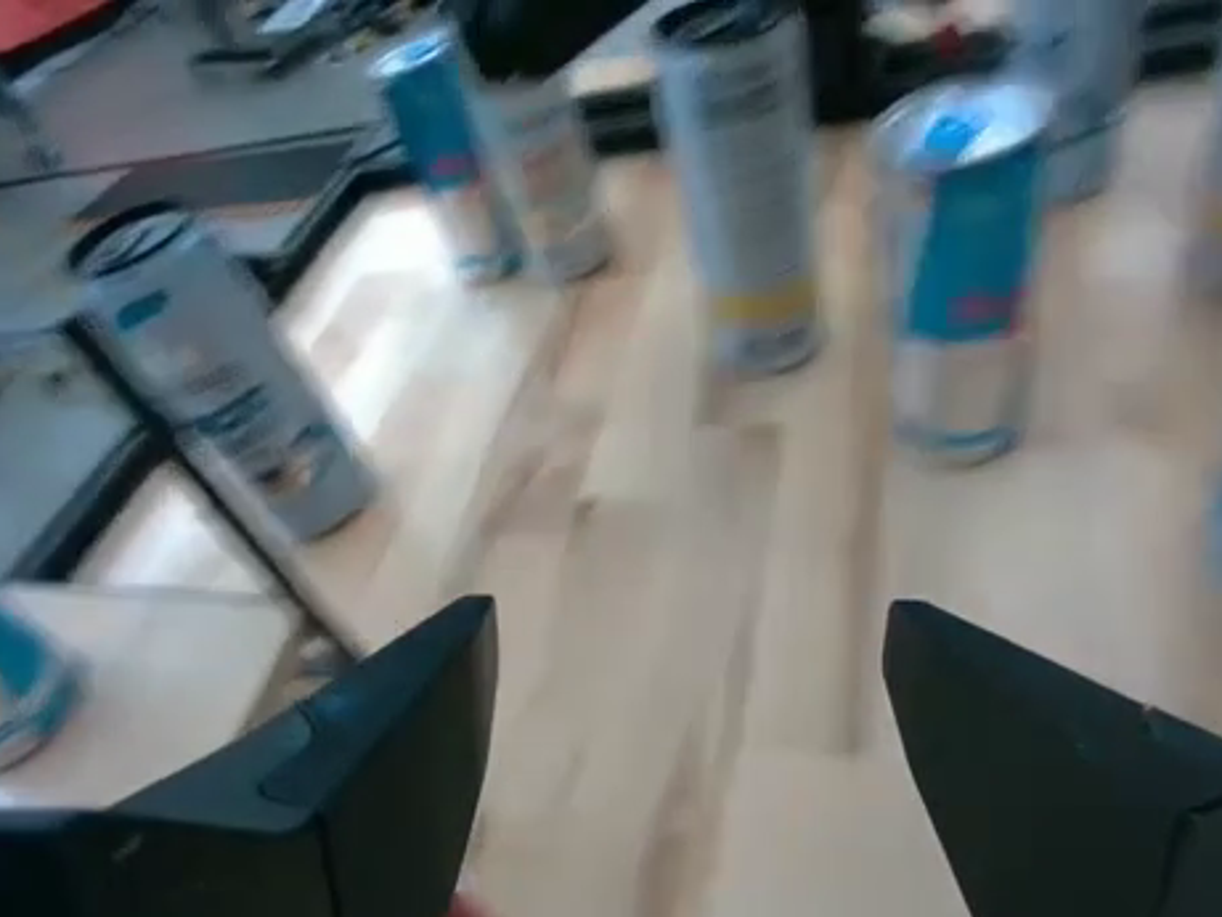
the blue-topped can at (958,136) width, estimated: 47 mm
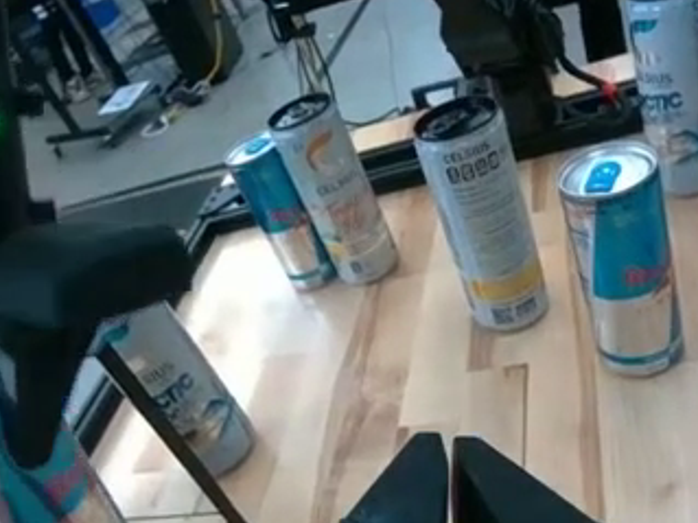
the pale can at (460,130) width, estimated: 54 mm
